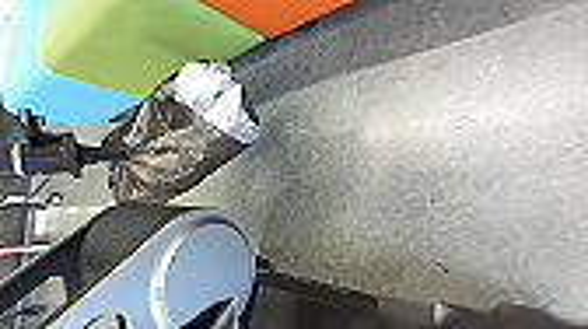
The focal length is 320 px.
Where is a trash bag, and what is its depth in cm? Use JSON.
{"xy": [180, 134], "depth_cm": 63.0}
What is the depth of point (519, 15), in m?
0.559
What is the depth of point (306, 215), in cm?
79.2
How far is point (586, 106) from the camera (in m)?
0.490
